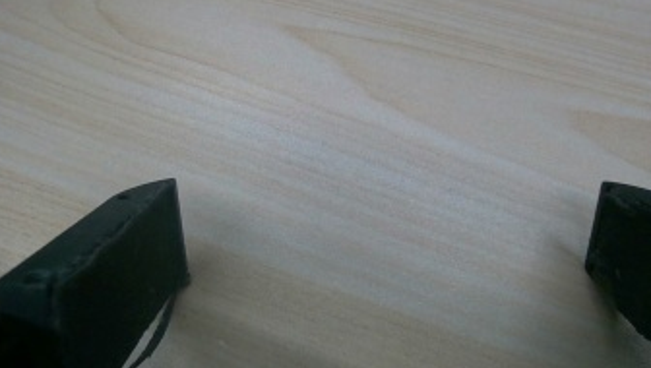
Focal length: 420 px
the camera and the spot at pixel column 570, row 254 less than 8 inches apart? yes
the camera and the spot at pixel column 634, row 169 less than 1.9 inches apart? no
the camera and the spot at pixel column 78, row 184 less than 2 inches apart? no
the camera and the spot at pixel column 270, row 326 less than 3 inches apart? no
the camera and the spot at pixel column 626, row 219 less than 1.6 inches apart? no
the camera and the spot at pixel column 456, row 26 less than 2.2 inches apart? no
